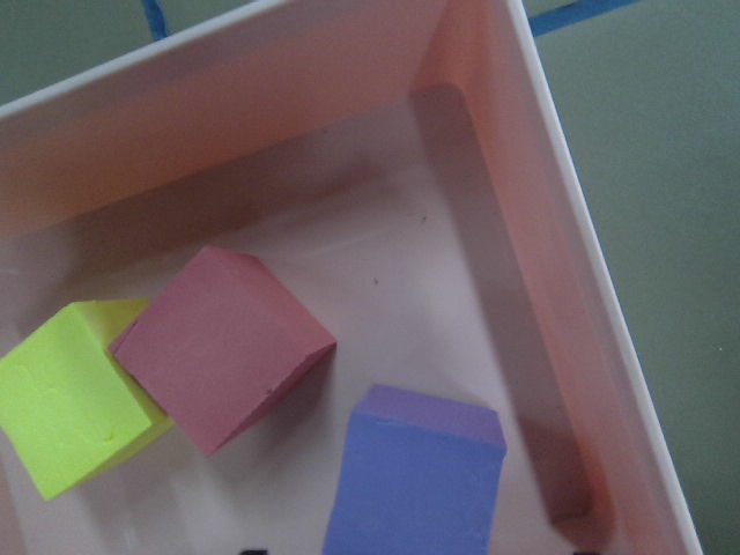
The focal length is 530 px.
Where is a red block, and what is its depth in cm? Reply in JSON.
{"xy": [224, 341], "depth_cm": 21.6}
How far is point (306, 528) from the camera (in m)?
0.273
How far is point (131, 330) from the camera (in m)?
0.222
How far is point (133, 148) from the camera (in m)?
0.238
